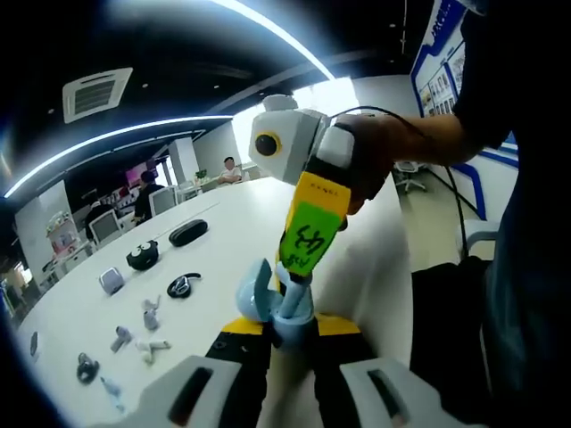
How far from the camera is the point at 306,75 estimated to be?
3362mm

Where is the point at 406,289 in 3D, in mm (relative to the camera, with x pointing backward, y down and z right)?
(-121, 51, 92)

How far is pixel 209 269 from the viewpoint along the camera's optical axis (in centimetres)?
22.2

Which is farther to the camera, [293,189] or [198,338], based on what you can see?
[293,189]

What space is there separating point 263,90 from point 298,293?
16.970ft

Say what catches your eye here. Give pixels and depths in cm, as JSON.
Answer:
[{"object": "pale blue earbud case", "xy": [268, 298], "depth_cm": 9.7}, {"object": "white table", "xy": [374, 259], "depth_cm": 17.0}]

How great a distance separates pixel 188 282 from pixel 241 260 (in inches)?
2.84

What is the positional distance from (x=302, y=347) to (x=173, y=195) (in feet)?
7.318

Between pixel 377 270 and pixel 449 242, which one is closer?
pixel 377 270

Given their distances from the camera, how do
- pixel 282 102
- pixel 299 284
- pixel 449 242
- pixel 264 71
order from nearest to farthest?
pixel 299 284 < pixel 282 102 < pixel 449 242 < pixel 264 71

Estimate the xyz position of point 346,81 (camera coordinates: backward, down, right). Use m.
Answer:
(-3.385, -3.420, 1.357)

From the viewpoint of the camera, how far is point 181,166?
5.341 meters

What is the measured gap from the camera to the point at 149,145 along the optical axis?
4284 millimetres

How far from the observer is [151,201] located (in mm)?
1594

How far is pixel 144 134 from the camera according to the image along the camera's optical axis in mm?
3341

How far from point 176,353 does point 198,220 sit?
1.036 ft

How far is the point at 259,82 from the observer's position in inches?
131.84

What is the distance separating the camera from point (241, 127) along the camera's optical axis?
5.132 meters
